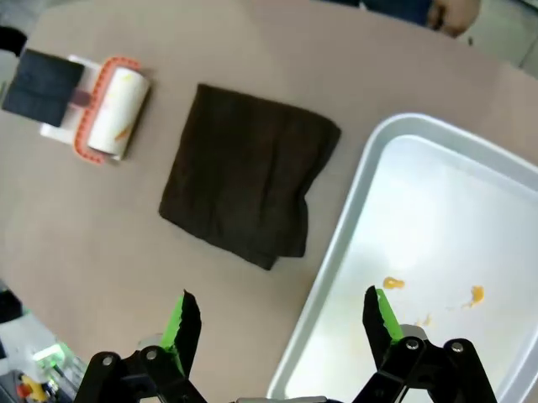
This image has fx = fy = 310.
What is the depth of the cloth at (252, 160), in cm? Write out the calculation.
True size ~ 16.5 cm
Edges: (225, 249), (271, 101)
Apparent size = sqrt((271 - 225)**2 + (249 - 101)**2) = 155 px
Distance from the camera = focal length * true size / apparent size = 310 * 16.5 / 155 = 33.0 cm
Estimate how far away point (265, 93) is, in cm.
32.9
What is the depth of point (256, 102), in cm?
31.9
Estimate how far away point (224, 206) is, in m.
0.316
